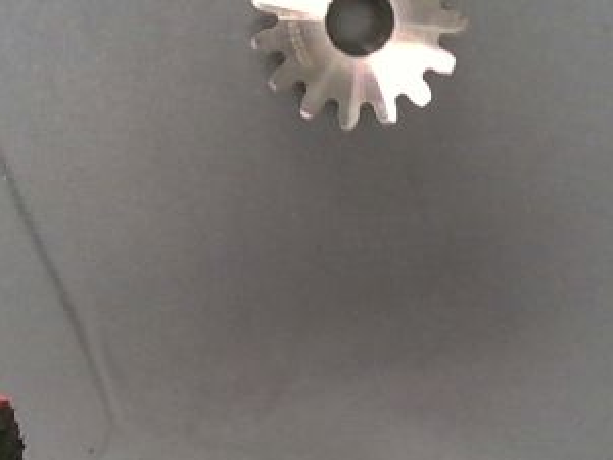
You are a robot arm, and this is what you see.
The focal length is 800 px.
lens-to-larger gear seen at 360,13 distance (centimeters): 19
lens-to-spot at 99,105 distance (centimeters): 22
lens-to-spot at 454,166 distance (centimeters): 24
